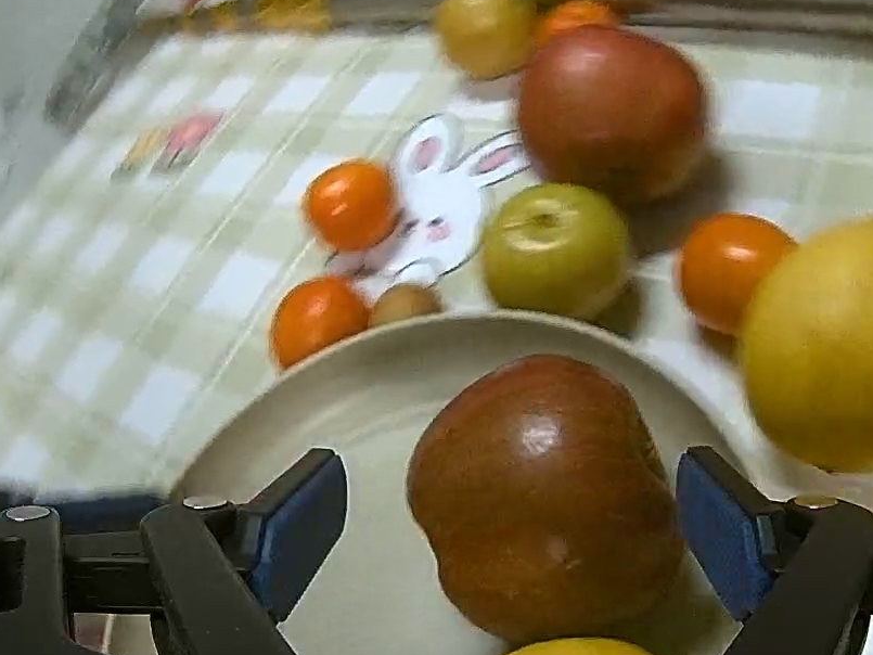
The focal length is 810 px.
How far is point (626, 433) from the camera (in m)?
0.145
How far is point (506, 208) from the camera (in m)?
0.254
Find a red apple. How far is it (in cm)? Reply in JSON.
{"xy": [547, 498], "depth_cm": 13.7}
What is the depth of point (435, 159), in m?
0.353
